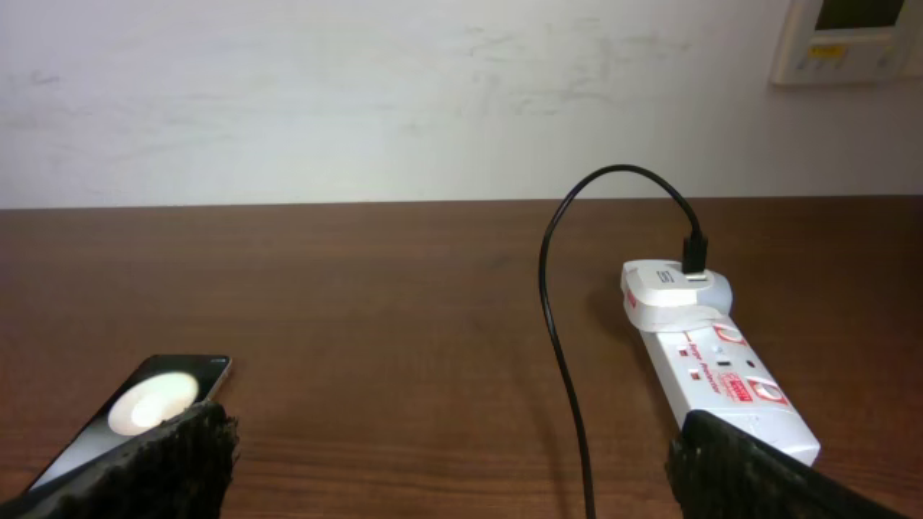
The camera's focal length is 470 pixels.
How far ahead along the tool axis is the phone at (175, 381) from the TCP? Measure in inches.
7.9 in in the pointing direction.
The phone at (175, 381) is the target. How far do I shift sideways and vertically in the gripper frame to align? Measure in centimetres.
Move 20.9 cm left and 15.3 cm down.
